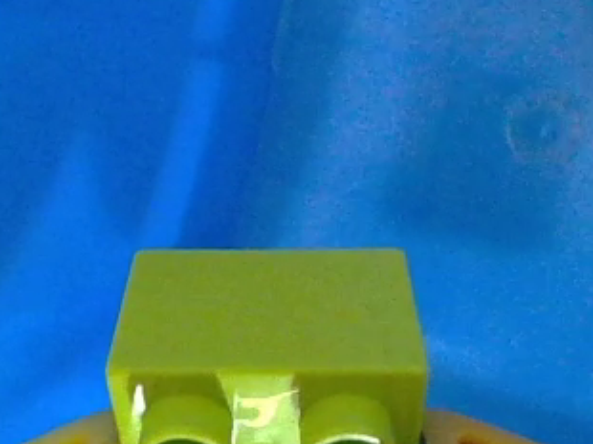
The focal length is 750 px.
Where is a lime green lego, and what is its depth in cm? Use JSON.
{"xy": [266, 370], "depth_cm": 7.3}
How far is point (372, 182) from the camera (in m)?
0.18
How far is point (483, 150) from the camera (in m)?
0.17
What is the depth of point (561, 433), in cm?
17.0
